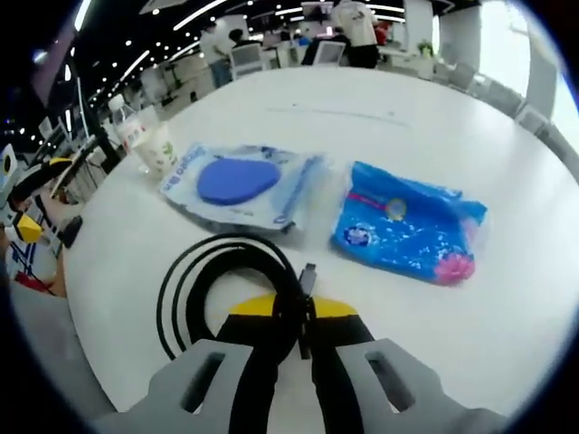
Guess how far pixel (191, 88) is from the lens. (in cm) Approximately 332.3 cm.
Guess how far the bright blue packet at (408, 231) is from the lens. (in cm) Approximately 13.5 cm.
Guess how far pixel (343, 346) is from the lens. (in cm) Approximately 5.9 cm.
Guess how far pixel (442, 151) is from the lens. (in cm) Approximately 21.0 cm.
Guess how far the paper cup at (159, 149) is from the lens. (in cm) Approximately 22.7 cm.
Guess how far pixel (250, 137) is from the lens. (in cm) Approximately 29.0 cm.
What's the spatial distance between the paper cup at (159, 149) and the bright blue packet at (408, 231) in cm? Approximately 32.9 cm.
